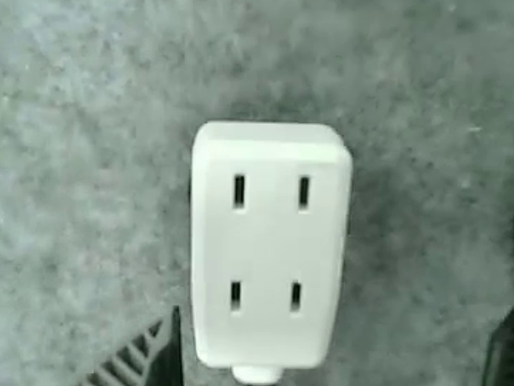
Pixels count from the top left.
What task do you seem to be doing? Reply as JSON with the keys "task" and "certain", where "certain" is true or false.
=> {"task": "possibly reaching for a white power outlet block, either to pick it up or to plug something in", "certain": false}
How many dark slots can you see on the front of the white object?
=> Four slots
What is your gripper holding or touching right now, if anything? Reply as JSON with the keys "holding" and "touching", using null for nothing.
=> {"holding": null, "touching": null}
Find the depth of the white outlet socket at (271, 247). I need it in centimetres.
=> Around 10.8 cm.
length the white outlet socket at (271, 247) please
I need it in centimetres.
=> Around 4.8 cm.
I'm wondering whether the white outlet socket at (271, 247) is less wide than 1.5 cm. Answer yes or no.
=> No.
